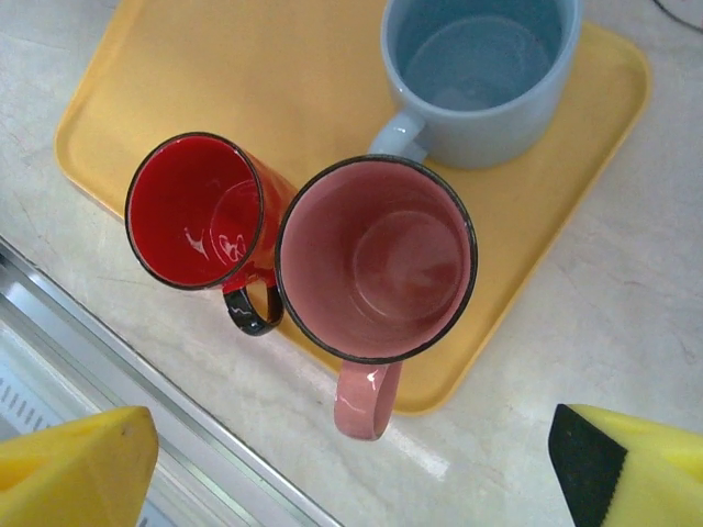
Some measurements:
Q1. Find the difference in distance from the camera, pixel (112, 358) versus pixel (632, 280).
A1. Approximately 3.8 in.

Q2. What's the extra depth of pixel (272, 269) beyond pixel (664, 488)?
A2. Just about 8.5 in.

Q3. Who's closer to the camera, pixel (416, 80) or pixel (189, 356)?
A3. That's pixel (416, 80).

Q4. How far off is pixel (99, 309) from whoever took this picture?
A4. 14.2 in from the camera.

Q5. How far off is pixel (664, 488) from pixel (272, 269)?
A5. My estimate is 9.3 in.

